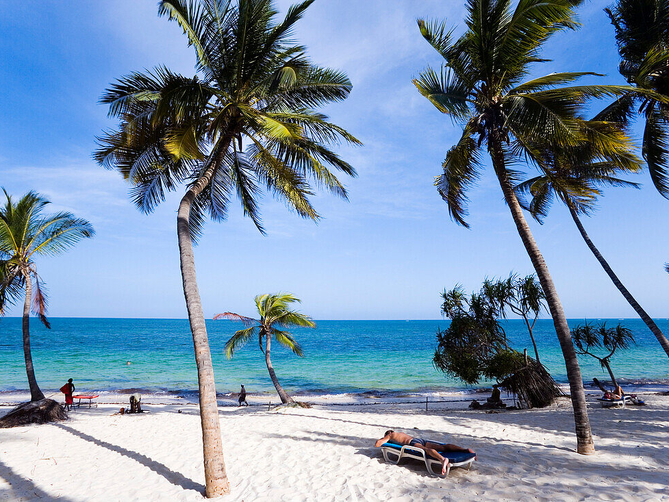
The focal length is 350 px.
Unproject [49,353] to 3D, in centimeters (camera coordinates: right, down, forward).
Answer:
(-3737, 1339, 4532)

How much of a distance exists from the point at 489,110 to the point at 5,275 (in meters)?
16.5

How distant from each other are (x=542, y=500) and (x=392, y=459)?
8.42ft

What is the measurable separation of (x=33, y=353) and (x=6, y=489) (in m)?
54.1

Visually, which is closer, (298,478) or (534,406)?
(298,478)

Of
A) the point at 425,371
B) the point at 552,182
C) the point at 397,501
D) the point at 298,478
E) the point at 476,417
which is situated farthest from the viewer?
the point at 425,371

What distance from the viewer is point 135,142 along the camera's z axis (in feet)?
23.3

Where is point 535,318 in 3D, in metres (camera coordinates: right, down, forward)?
(7.74, 2.61, 13.52)

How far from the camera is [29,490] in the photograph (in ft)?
18.2

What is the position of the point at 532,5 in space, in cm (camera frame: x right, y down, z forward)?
(373, -463, 663)

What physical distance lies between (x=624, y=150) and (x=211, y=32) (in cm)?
846

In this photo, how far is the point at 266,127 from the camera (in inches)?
241

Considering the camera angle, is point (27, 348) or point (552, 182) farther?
point (27, 348)

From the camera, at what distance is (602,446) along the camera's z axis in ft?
23.1

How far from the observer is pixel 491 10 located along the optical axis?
7230mm

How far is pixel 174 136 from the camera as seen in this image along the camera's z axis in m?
6.18

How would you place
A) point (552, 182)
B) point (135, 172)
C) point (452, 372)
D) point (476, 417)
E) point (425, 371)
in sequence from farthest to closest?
point (425, 371)
point (452, 372)
point (476, 417)
point (552, 182)
point (135, 172)

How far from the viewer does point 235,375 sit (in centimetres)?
3116

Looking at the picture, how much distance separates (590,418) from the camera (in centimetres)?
994

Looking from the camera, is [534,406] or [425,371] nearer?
[534,406]

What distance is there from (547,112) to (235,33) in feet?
20.7

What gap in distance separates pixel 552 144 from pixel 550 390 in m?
9.74

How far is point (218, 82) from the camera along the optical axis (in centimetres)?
696
